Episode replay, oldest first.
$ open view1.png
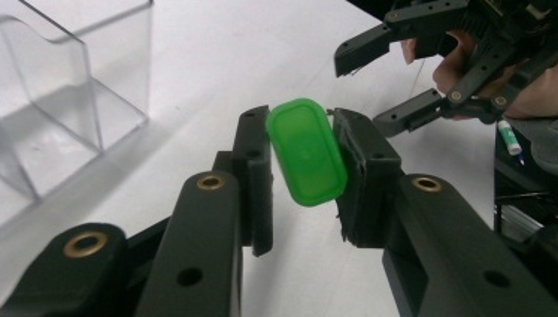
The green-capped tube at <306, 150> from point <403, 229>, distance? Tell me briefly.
34 mm

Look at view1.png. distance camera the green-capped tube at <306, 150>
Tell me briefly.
Maybe 95 mm.

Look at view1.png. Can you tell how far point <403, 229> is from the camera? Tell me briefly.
It's 80 mm away.

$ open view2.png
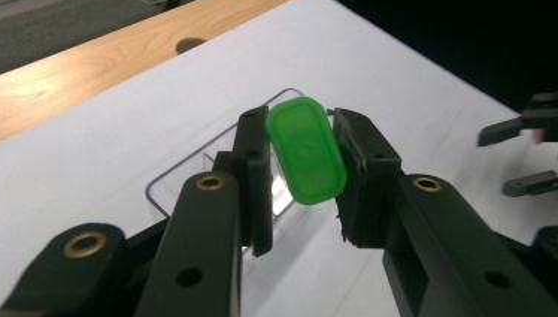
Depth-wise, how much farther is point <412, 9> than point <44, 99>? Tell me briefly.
237 mm, approximately.

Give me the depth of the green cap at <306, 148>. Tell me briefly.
About 97 mm from the camera.

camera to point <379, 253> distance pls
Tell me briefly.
I'd say 287 mm.

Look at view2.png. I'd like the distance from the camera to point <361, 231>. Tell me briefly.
That's 93 mm.

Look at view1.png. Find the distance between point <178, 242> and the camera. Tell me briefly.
Approximately 60 mm.

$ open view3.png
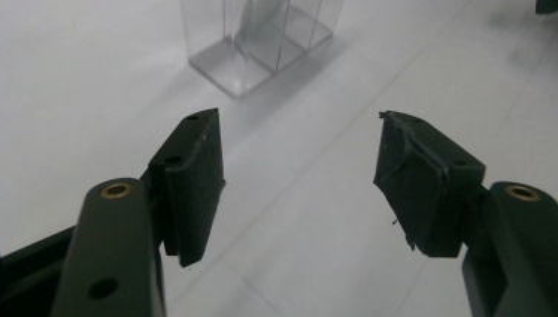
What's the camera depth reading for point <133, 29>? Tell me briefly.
About 269 mm from the camera.

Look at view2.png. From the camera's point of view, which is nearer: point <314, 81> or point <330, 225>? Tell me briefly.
Looks like point <330, 225>.

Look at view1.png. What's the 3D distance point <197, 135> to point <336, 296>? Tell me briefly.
140 mm or so.

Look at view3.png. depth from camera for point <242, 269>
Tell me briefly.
It's about 178 mm away.

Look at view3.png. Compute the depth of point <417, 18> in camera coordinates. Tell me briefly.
Close to 333 mm.

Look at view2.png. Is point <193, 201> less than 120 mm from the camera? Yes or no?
Yes

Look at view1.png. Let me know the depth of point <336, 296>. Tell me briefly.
191 mm.

